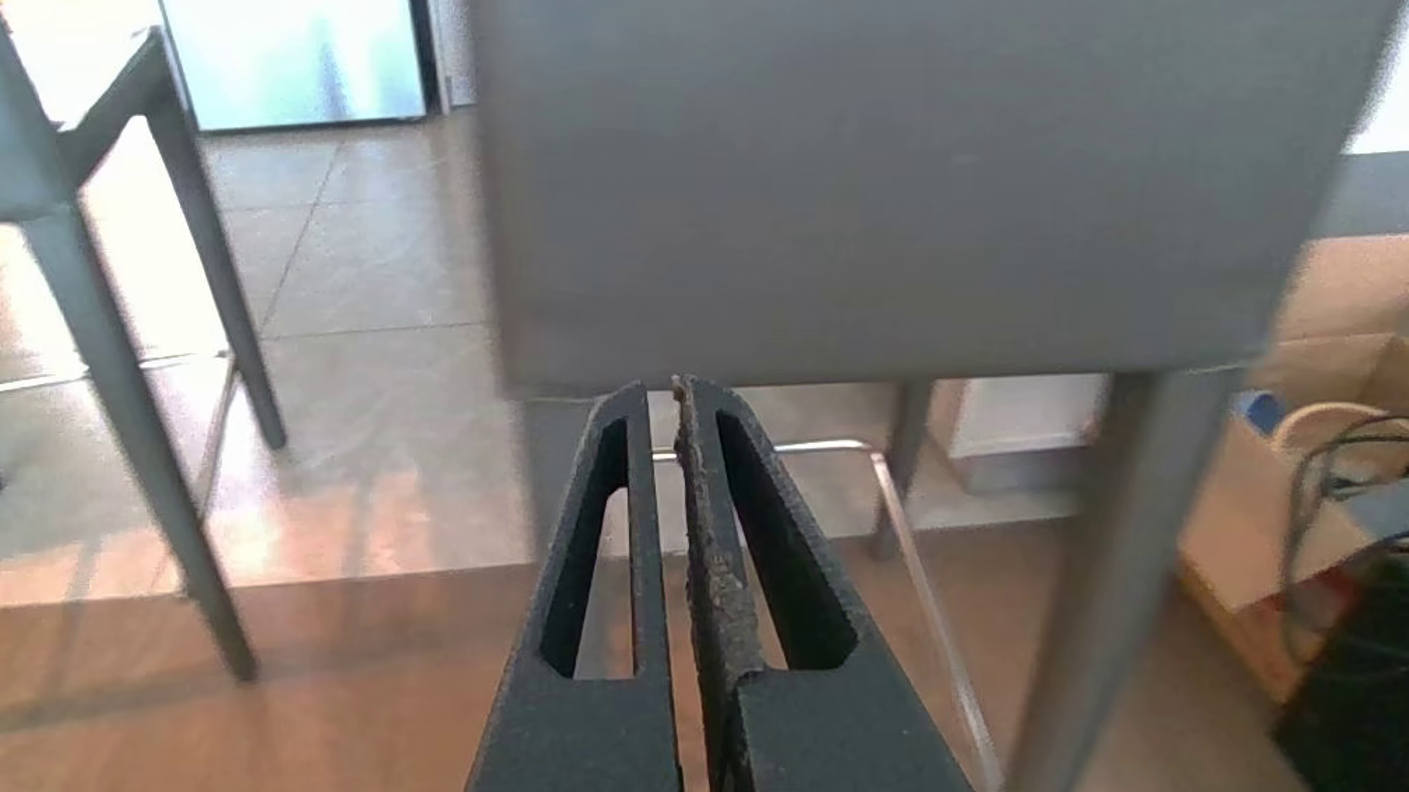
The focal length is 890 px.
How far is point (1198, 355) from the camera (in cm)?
42.7
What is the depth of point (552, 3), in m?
0.323
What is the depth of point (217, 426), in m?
1.100
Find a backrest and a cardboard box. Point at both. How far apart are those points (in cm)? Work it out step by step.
Backrest: at (881, 155), depth: about 36.1 cm
Cardboard box: at (1341, 358), depth: about 96.5 cm
Offset across the image: about 70.2 cm
Depth offset = 96.5 - 36.1 = 60.4 cm
Distance = sqrt(offset across the image^2 + depth offset^2) = sqrt(70.2^2 + 60.4^2) = 92.6 cm
